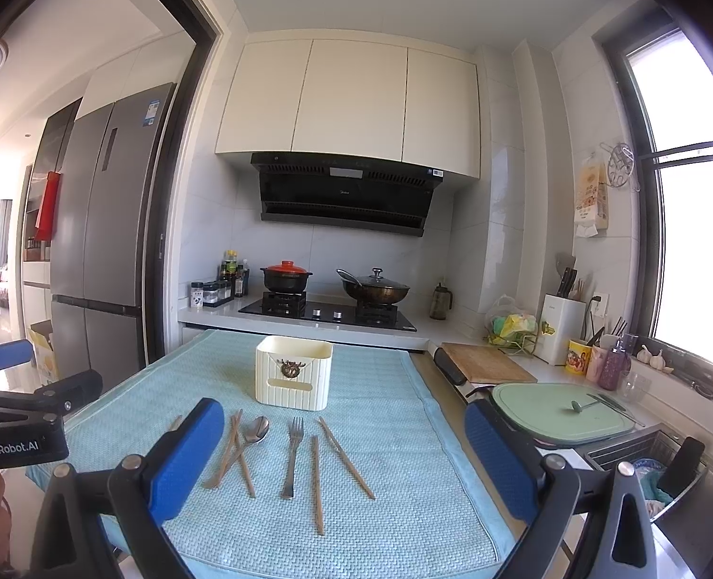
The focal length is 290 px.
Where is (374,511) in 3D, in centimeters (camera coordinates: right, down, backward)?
(2.8, 30.3, -31.7)

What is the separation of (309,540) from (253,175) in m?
1.727

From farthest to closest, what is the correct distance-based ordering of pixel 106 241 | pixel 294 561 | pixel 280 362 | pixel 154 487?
pixel 106 241 → pixel 280 362 → pixel 294 561 → pixel 154 487

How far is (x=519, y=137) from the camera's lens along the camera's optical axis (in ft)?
3.564

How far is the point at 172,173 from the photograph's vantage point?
0.912 m

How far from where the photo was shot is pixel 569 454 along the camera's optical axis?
0.355 meters

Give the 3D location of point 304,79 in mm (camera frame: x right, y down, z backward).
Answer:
(-238, -1037, -1145)

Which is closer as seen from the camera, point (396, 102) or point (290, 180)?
point (396, 102)

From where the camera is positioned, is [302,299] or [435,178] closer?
[435,178]

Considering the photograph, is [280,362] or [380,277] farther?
[380,277]

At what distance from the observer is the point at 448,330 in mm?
1278

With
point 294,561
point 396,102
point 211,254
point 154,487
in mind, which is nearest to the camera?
point 154,487

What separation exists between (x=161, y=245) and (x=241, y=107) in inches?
30.51

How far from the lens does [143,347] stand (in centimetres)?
98.9

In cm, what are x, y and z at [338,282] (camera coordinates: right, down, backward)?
(-9.8, -3.9, -163.7)

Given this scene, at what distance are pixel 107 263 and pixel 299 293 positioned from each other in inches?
37.49

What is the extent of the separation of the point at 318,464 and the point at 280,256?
52.92 inches

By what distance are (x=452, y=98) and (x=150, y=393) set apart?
1666 mm

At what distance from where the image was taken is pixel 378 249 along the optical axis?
1624 millimetres

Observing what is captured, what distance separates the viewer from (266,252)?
1.603m

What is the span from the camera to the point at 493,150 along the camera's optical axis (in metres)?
1.099

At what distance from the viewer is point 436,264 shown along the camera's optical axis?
1634mm

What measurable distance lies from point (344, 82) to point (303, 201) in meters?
0.665
